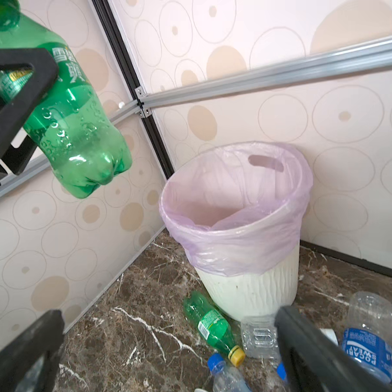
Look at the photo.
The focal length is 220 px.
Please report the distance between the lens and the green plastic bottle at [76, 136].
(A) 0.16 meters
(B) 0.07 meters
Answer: A
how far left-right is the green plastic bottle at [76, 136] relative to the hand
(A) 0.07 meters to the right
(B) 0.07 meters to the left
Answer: B
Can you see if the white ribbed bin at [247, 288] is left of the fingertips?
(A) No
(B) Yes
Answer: A
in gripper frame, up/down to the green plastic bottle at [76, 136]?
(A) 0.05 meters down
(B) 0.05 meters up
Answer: B
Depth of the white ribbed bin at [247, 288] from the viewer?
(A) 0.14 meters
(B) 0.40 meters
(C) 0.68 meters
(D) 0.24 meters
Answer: B
